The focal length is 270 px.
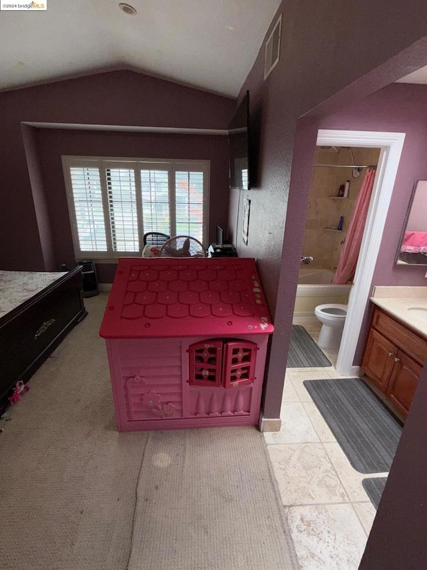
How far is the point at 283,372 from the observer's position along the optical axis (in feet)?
6.04

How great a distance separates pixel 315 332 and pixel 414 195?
1.86 m

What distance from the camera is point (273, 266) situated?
1716 millimetres

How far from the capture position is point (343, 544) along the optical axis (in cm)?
135

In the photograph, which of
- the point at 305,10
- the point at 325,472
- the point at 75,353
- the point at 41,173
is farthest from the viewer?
the point at 41,173

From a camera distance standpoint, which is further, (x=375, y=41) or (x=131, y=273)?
(x=131, y=273)

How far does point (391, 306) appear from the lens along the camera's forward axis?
217cm

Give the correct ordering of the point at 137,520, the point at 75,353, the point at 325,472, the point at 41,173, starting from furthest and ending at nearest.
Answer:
the point at 41,173
the point at 75,353
the point at 325,472
the point at 137,520

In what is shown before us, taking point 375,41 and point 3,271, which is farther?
point 3,271

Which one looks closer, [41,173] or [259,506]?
[259,506]

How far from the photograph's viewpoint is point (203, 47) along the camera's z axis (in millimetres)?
2195

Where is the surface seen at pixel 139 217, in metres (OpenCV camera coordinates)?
(-1.12, -1.02, 4.05)

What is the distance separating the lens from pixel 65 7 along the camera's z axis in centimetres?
193

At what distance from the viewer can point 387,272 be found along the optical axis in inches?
89.4

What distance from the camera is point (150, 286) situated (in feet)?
6.32

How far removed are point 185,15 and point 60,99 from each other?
7.19ft

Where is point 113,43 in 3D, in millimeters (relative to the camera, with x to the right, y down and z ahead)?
(-958, -2299, 2561)

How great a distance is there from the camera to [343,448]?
187 cm

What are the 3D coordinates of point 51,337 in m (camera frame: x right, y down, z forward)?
(-1.66, 0.54, 2.74)

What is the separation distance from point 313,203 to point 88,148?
3.35 meters

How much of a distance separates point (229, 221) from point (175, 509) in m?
3.30

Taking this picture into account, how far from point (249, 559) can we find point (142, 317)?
1.36m

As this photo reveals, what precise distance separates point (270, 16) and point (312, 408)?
107 inches
